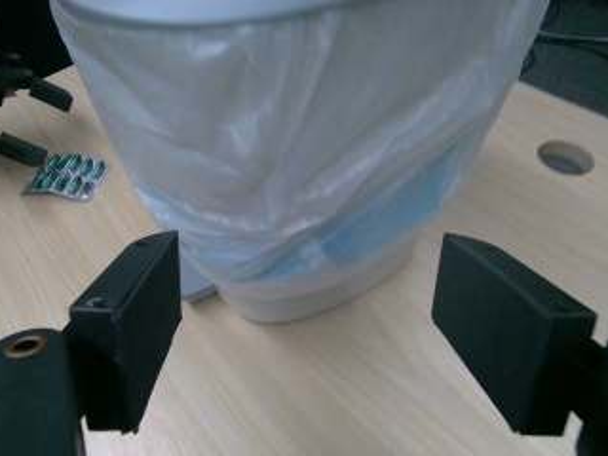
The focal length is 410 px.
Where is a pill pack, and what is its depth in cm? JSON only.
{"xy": [71, 175], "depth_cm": 43.9}
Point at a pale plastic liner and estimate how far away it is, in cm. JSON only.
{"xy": [297, 126], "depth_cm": 15.6}
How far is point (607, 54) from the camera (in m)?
1.58
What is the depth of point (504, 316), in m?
0.08
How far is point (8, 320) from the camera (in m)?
0.35
